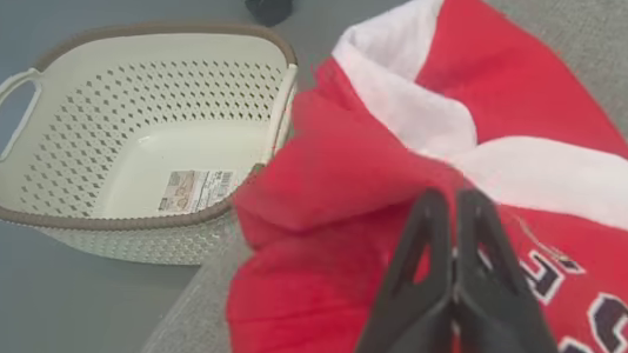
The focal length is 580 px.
Q: I need to know which of point column 550, row 199 and point column 510, row 101 is farther from the camera.
A: Point column 510, row 101.
Q: If I drew a straight line from point column 346, row 157 to point column 572, row 158, how long would it be?
A: 2.7 in.
Q: Tell me the distance from the viewpoint to point column 88, row 26.
A: 37.4 in.
Q: Okay, point column 621, row 41 versus point column 346, row 157: which one's closer to the camera?
A: Point column 346, row 157.
Q: What's the depth to point column 572, row 158?
A: 6.3 in.
